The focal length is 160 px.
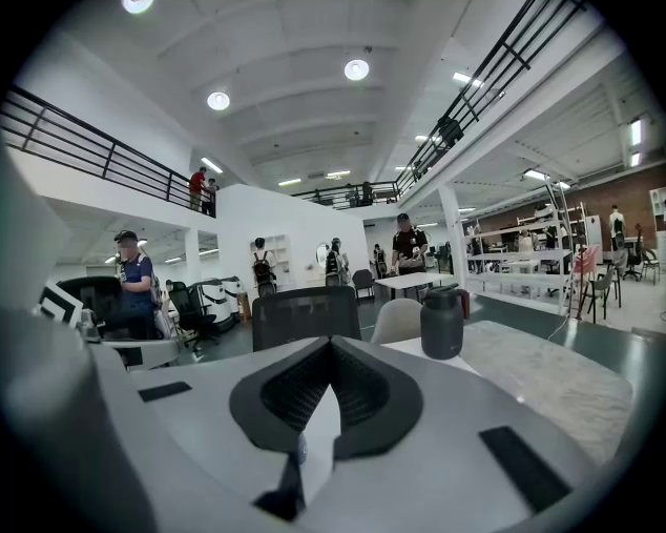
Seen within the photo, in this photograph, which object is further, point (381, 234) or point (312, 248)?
point (381, 234)

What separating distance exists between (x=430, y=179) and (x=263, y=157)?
6.055m

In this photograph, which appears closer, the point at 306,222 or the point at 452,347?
the point at 452,347

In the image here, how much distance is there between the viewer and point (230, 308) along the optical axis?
9.516 feet

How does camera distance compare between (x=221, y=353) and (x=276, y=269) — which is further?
(x=276, y=269)

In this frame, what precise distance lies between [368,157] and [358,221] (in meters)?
4.643

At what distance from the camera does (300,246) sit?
348.7 cm

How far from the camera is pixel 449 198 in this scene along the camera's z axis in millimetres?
2538

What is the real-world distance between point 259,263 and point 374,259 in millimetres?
3675

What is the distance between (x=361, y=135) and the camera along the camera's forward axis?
15.783 feet

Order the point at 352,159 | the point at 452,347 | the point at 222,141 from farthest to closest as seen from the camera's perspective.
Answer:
the point at 352,159
the point at 222,141
the point at 452,347

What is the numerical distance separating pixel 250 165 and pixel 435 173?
6.608 metres

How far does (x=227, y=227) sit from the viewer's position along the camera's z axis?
11.642 feet

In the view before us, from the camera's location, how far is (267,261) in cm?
293.7

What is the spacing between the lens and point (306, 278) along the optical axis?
3492 millimetres

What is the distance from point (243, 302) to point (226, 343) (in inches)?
42.76

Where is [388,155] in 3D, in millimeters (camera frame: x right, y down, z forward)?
(1991, -4021, 4864)

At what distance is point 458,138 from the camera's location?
6.549 feet

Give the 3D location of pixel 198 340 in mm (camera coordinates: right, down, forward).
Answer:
(-2207, 1212, 2011)

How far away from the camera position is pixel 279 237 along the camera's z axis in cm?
347.6

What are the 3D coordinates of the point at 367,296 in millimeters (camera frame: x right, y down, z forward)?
(819, 734, 3734)

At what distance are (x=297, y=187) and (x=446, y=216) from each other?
6.814m

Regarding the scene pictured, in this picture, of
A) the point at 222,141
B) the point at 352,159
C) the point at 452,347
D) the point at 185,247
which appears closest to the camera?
the point at 452,347
